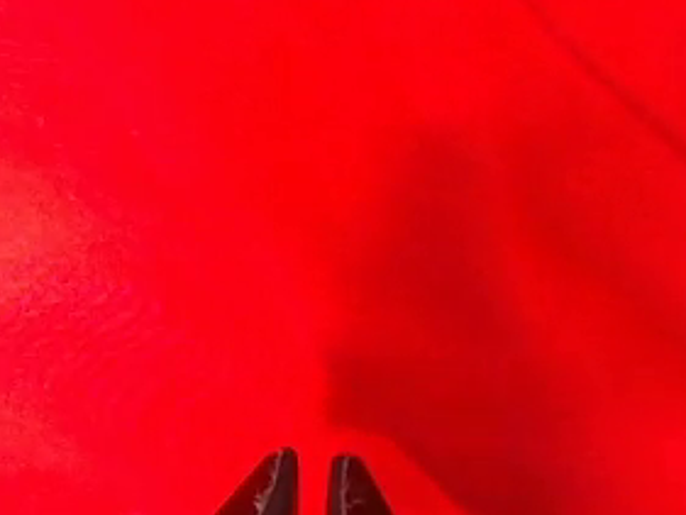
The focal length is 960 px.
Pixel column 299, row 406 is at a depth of 17 centimeters.
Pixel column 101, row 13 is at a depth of 15 centimeters.
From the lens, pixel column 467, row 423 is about 16 centimeters away.
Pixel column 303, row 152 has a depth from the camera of 15 centimeters.
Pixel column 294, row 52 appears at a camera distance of 14 centimeters.
